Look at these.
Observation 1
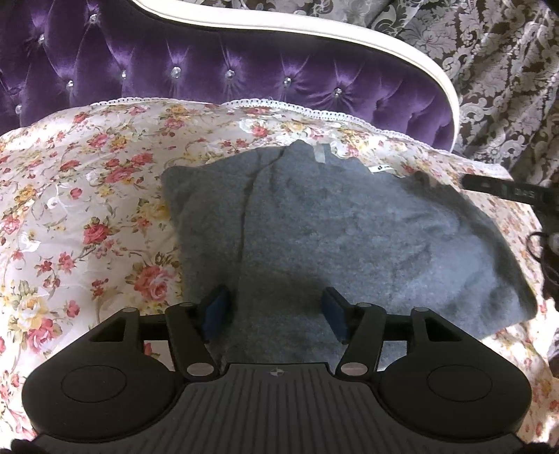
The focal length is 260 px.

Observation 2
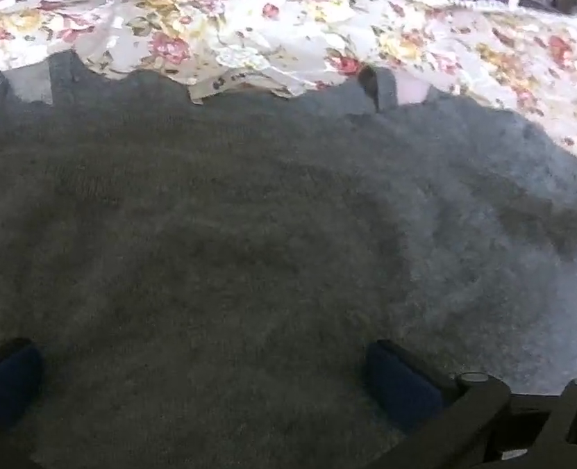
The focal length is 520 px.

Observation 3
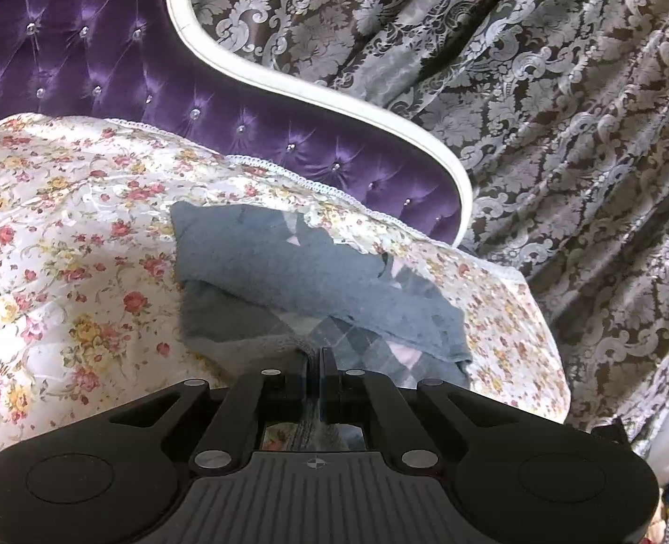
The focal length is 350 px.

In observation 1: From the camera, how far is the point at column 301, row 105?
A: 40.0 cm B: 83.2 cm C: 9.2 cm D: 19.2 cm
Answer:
A
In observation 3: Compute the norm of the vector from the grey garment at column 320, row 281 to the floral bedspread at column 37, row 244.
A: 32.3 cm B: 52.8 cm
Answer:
A
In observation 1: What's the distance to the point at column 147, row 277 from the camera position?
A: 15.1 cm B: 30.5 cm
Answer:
A
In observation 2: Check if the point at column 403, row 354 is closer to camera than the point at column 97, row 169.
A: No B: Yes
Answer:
B
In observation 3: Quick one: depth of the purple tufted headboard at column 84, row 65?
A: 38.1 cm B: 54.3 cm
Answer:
A
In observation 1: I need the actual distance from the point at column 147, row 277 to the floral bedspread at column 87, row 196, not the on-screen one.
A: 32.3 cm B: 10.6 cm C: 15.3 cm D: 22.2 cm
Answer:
B
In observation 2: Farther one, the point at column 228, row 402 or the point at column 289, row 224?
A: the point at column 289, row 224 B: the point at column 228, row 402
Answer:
A
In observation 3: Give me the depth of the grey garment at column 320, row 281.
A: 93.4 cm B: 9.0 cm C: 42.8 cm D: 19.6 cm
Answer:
C
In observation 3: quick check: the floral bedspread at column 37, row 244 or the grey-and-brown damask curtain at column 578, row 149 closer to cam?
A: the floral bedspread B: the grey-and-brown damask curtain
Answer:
A
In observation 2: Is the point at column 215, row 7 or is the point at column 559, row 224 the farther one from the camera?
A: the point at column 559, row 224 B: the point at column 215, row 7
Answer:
B
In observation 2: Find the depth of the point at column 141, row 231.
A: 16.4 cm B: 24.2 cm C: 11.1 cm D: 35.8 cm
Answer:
A
